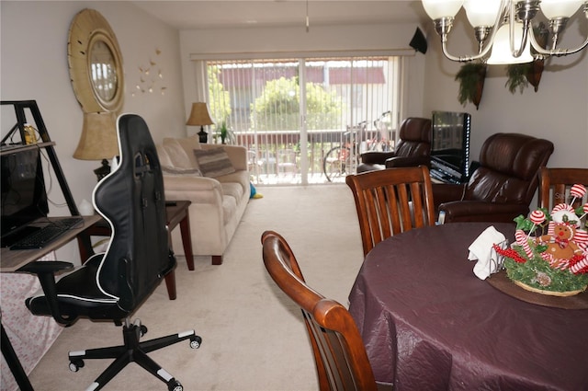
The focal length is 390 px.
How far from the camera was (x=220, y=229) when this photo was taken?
10.7 feet

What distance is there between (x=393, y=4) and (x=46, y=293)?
445 centimetres

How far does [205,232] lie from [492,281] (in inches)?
95.4

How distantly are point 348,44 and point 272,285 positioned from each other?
4217 millimetres

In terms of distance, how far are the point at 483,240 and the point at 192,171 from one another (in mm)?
2909

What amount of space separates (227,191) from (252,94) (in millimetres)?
2499

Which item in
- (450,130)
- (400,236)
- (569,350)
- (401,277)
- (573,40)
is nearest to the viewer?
(569,350)

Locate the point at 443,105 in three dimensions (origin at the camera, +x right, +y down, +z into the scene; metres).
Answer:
(2.02, -1.22, 5.30)

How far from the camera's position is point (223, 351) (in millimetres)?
2188

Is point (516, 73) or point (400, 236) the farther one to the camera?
point (516, 73)

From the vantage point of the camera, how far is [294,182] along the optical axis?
21.3 feet

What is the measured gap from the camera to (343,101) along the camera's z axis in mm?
6105

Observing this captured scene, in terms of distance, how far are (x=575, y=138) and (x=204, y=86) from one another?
16.0ft

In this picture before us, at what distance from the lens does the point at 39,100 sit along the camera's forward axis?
2.66 meters

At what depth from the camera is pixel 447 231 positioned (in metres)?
1.76

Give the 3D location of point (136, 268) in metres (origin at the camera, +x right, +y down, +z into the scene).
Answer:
(-0.67, 0.31, 1.68)

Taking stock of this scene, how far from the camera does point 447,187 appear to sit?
3.32 metres

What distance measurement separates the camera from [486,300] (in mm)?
1153

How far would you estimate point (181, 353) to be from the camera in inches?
85.7

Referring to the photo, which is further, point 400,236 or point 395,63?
point 395,63

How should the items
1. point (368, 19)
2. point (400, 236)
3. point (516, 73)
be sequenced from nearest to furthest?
1. point (400, 236)
2. point (516, 73)
3. point (368, 19)

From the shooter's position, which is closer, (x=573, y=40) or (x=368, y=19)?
(x=573, y=40)

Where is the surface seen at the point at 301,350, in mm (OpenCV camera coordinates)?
(43, 860, 2174)
